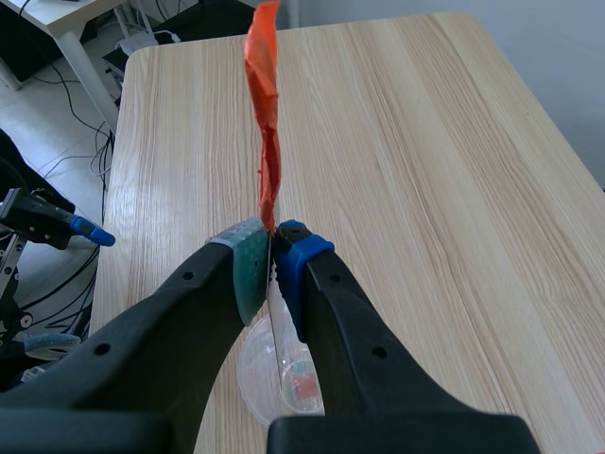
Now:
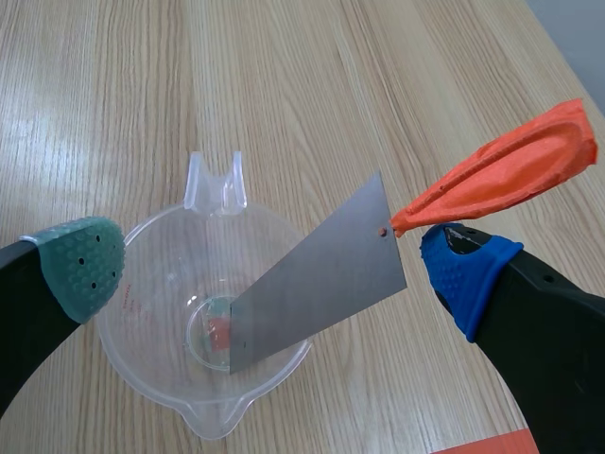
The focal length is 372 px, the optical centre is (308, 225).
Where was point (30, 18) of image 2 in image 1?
[162, 159]
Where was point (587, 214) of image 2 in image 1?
[589, 287]
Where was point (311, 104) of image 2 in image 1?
[359, 208]
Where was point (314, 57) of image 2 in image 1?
[359, 168]
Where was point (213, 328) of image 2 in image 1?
[297, 383]
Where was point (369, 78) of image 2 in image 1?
[402, 182]
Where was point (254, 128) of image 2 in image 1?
[318, 231]
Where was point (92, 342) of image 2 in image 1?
[219, 393]
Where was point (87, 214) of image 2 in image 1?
hidden
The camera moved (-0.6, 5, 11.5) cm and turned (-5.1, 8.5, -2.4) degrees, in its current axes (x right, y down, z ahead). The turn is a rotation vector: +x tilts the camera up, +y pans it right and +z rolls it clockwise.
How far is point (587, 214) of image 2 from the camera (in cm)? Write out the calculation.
In image 1: (589, 287)
Lens distortion: small
Without the rotation = (589, 287) rotated by (5.1, -8.5, 2.4) degrees = (506, 259)
Parallax in x = 506 - 587 = -81 px
Pixels from centre = 506 - 308 = 198 px
Depth = (focal length * move right - pixels from centre * move ahead) / parallax = (372 * (-0.6) - 198 * 11.5) / (-81) = (-223.2 - 2277) / (-81) = -2500.2 / (-81) = 30.9 cm
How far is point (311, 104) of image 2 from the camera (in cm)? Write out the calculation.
In image 1: (359, 208)
Lens distortion: small
Without the rotation = (359, 208) rotated by (5.1, -8.5, 2.4) degrees = (305, 176)
Parallax in y = 176 - 104 = 72 px
Pixels from centre = 176 - 225 = -49 px
Depth = (focal length * move down - pixels from centre * move ahead) / parallax = (372 * 5 - (-49) * 11.5) / 72 = (1860 - (-563.5)) / 72 = 2423.5 / 72 = 33.7 cm
